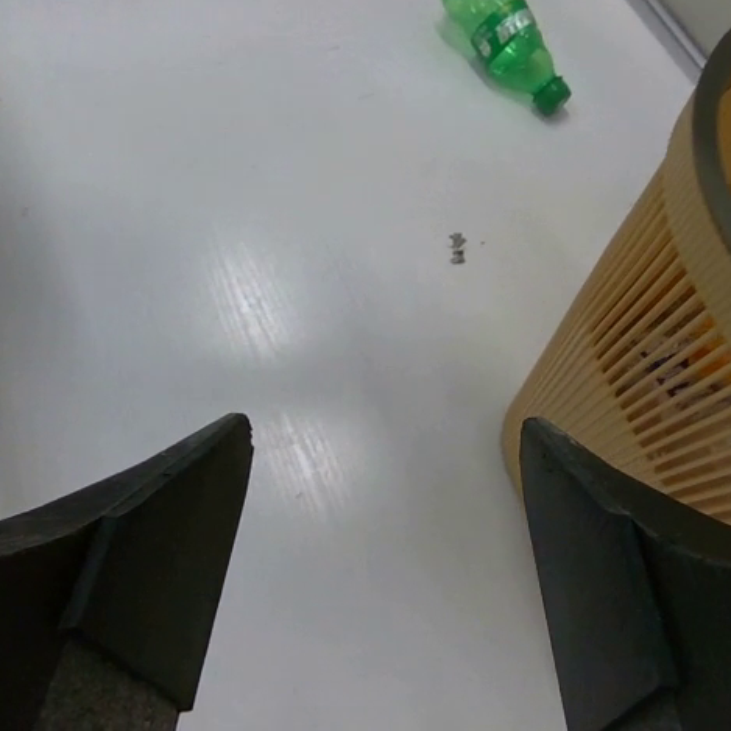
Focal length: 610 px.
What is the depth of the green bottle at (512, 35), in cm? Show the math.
Real span ≈ 5.5 cm
Opposite edges: (480, 59), (533, 21)
Span in the image = √((533 - 480)² + (59 - 21)²) = 65 px
Distance = focal length × real span / span in the image = 610 × 5.5 / 65 = 51.6 cm
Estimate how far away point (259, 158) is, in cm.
51.1
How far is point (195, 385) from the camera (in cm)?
43.0
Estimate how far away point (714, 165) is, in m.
0.161
